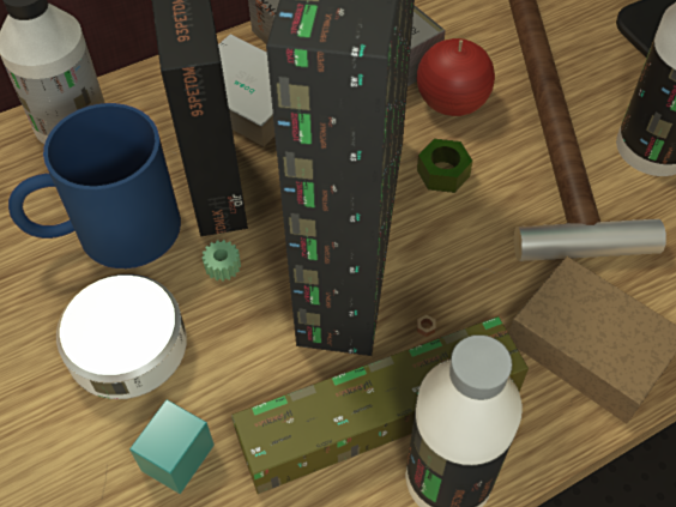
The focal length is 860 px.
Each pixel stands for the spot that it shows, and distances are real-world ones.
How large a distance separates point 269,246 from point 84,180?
0.495 feet

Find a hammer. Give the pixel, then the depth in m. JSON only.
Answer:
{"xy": [566, 157], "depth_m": 0.691}

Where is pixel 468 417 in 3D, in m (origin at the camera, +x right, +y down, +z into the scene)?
(0.067, 0.085, 0.447)

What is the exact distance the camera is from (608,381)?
0.571 metres

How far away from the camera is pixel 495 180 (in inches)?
27.95

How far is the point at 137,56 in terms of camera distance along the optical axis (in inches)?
47.38

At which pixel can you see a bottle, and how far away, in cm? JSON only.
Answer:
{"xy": [463, 429], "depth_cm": 45.2}

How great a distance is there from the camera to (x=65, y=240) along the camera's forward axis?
679 mm

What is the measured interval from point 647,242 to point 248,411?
1.065ft

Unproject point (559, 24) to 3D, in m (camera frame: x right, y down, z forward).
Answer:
(0.211, -0.218, 0.816)

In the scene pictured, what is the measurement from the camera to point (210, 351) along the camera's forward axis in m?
0.624

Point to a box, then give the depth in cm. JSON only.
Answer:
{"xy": [596, 338], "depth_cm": 58.9}

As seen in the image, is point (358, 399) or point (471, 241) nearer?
point (358, 399)

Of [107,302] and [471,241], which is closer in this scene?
[107,302]

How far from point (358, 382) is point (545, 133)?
0.942ft

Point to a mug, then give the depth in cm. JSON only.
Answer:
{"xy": [113, 211], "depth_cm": 60.5}

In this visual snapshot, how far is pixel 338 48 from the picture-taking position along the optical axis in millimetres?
385

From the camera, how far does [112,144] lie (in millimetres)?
660

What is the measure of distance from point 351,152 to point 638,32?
1.552 ft

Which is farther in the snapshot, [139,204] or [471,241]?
[471,241]

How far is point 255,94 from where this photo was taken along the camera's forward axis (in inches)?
28.72
